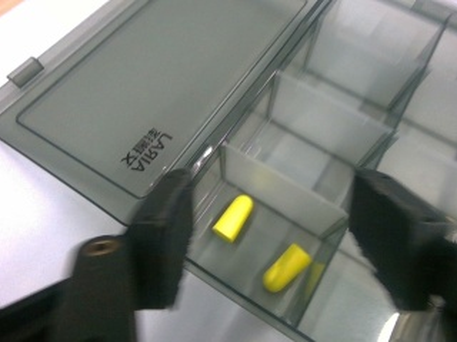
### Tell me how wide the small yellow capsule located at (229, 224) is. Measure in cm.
roughly 1.1 centimeters

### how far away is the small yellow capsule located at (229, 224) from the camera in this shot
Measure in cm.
roughly 15.2 centimeters

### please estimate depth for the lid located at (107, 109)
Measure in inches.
roughly 7.5 inches

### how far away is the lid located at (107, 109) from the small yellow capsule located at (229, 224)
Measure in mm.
roughly 107 millimeters

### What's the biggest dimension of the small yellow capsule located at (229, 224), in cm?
roughly 2.4 centimeters

